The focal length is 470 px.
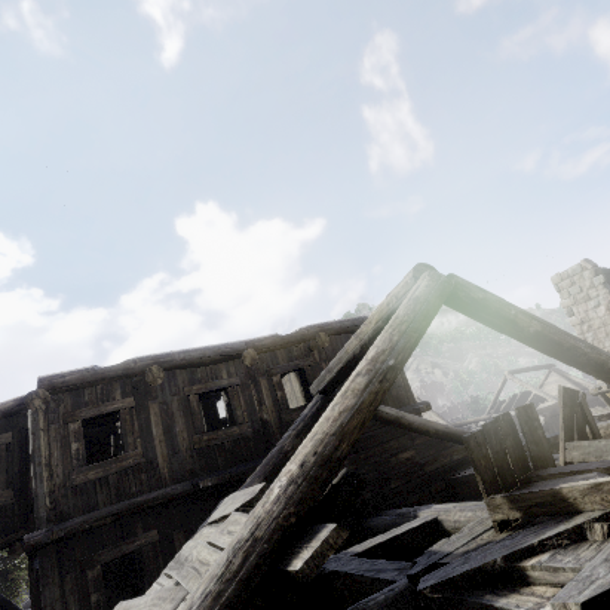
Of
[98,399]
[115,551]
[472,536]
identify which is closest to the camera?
[472,536]

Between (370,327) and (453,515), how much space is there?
2.93 meters

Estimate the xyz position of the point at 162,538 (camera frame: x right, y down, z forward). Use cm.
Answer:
(-276, 467, 1030)

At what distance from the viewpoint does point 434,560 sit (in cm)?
429

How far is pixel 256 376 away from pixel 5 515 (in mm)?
5914

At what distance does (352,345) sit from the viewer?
824 cm

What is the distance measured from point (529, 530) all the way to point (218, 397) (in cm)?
1655

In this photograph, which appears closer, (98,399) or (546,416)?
(98,399)

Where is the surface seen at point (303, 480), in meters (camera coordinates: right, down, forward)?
(0.02, 1.52, 4.26)

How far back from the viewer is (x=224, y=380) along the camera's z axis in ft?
39.4

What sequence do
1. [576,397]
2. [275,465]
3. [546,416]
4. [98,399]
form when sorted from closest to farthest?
[576,397] < [275,465] < [98,399] < [546,416]

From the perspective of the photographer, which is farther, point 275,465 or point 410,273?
point 275,465

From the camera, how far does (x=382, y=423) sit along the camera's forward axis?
1022 centimetres

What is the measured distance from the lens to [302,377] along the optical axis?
43.0ft

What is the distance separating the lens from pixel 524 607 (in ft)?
10.0

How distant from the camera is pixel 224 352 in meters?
12.3

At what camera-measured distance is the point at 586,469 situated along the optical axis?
3.99 metres

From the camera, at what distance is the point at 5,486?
1162cm

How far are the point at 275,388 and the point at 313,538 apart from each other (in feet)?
28.1

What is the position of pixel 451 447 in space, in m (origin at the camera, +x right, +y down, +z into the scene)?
(3.37, 3.21, 10.51)

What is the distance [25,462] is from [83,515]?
9.82 ft

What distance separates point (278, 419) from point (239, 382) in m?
1.34

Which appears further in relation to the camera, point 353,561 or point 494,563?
point 353,561
